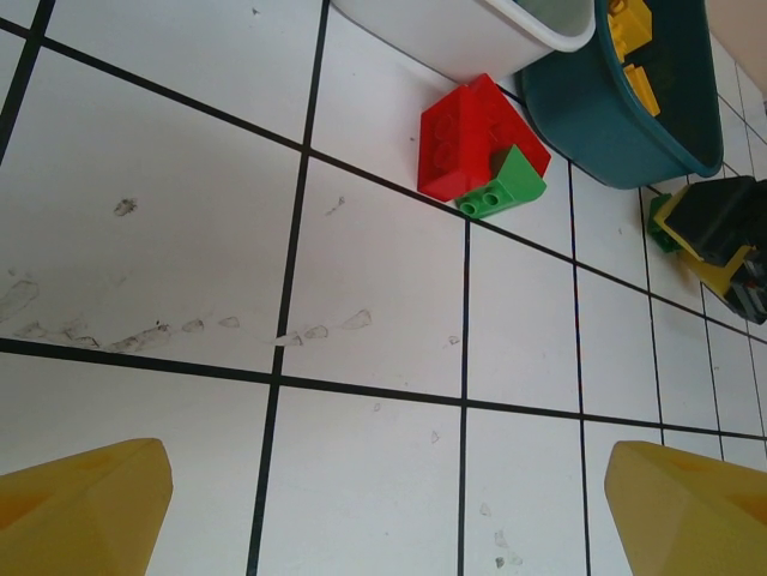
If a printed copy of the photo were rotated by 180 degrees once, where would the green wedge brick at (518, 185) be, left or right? left
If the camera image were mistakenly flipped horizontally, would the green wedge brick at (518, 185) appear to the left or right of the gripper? left
